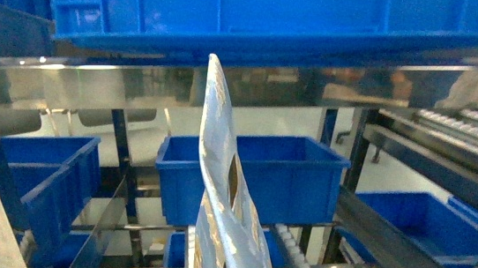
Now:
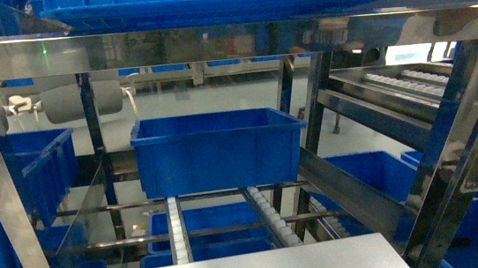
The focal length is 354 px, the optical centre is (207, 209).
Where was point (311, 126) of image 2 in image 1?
[353, 161]
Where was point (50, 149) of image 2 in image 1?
[72, 162]
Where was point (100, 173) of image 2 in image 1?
[122, 188]
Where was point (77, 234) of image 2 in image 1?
[86, 257]
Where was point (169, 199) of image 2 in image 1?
[190, 229]
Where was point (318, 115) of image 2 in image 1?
[362, 152]
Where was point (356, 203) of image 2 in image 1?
[398, 261]
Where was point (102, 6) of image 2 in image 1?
[126, 35]
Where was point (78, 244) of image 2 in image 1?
out of view
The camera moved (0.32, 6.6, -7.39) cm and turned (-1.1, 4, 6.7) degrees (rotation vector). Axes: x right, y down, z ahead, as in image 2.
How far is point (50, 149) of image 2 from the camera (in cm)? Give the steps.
Same point in image 1: (72, 162)
Lens distortion: small
Without the rotation = (72, 162) rotated by (1.1, -4, -6.7) degrees = (37, 172)
Parallax in y = 172 − 149 = 23 px
Pixels from centre = 172 − 209 = -37 px
Depth = (focal length × move down − pixels from centre × move ahead) / parallax = (354 × 6.6 − (-37) × (-7.39)) / 23 = (2336.4 − 273.43) / 23 = 2062.97 / 23 = 89.7 cm
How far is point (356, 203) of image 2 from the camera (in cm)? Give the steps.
Same point in image 1: (398, 261)
Lens distortion: small
Without the rotation = (398, 261) rotated by (1.1, -4, -6.7) degrees = (371, 232)
Parallax in y = 232 − 203 = 29 px
Pixels from centre = 232 − 209 = 23 px
Depth = (focal length × move down − pixels from centre × move ahead) / parallax = (354 × 6.6 − 23 × (-7.39)) / 29 = (2336.4 − (-169.97)) / 29 = 2506.37 / 29 = 86.4 cm
